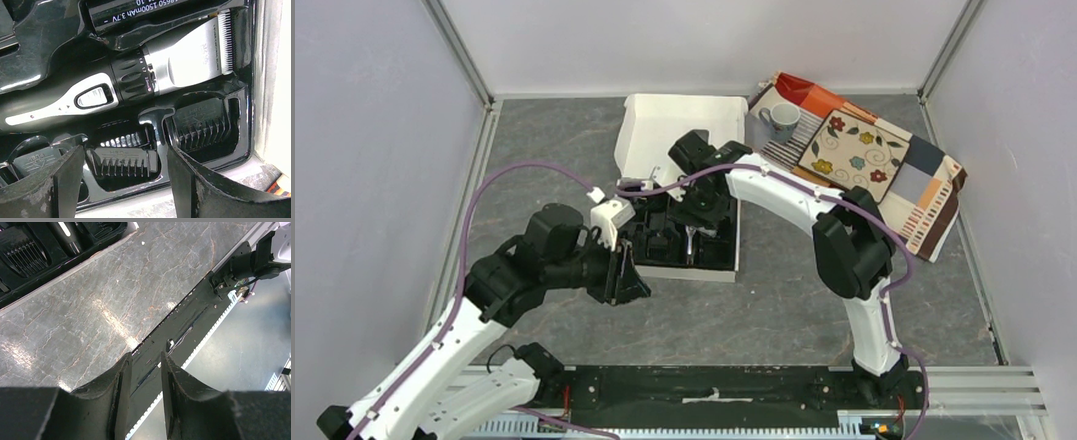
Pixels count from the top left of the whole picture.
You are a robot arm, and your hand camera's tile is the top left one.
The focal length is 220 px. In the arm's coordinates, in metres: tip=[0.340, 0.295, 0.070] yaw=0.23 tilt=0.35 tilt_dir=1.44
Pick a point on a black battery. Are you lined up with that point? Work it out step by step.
Black battery: at (146, 3)
Spot straight below the gripper: (124, 144)
Offset right in the picture ≈ 0.013 m
Offset up in the picture ≈ 0.089 m
Picture right, in the arm's axes = (cos(yaw), sin(yaw)) = (cos(0.23), sin(0.23)) = (0.974, 0.228)
Picture up, in the arm's axes = (-sin(yaw), cos(yaw)) = (-0.228, 0.974)
Move = offset right × picture right + offset up × picture up = 0.013 × (0.974, 0.228) + 0.089 × (-0.228, 0.974) = (-0.008, 0.090) m
New position = tip + move = (0.340, 0.295) + (-0.008, 0.090) = (0.332, 0.385) m
Length of the move = √((-0.008)² + 0.090²) = 0.090 m
Lined up (within 0.02 m)? 0.090 ≥ 0.02, so no
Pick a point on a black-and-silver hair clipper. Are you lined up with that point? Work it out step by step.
Black-and-silver hair clipper: at (118, 81)
Spot straight below the gripper: (124, 144)
Offset right in the picture ≈ -0.003 m
Offset up in the picture ≈ 0.048 m
Picture right, in the arm's axes = (cos(yaw), sin(yaw)) = (cos(0.23), sin(0.23)) = (0.974, 0.228)
Picture up, in the arm's axes = (-sin(yaw), cos(yaw)) = (-0.228, 0.974)
Move = offset right × picture right + offset up × picture up = -0.003 × (0.974, 0.228) + 0.048 × (-0.228, 0.974) = (-0.014, 0.046) m
New position = tip + move = (0.340, 0.295) + (-0.014, 0.046) = (0.326, 0.341) m
Length of the move = √((-0.014)² + 0.046²) = 0.048 m
Lined up (within 0.02 m)? 0.048 ≥ 0.02, so no
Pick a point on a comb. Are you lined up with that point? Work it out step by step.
Comb: at (205, 123)
Spot straight below the gripper: (124, 144)
Offset right in the picture ≈ 0.060 m
Offset up in the picture ≈ 0.011 m
Picture right, in the arm's axes = (cos(yaw), sin(yaw)) = (cos(0.23), sin(0.23)) = (0.974, 0.228)
Picture up, in the arm's axes = (-sin(yaw), cos(yaw)) = (-0.228, 0.974)
Move = offset right × picture right + offset up × picture up = 0.060 × (0.974, 0.228) + 0.011 × (-0.228, 0.974) = (0.056, 0.024) m
New position = tip + move = (0.340, 0.295) + (0.056, 0.024) = (0.396, 0.319) m
Length of the move = √(0.056² + 0.024²) = 0.061 m
Lined up (within 0.02 m)? 0.061 ≥ 0.02, so no
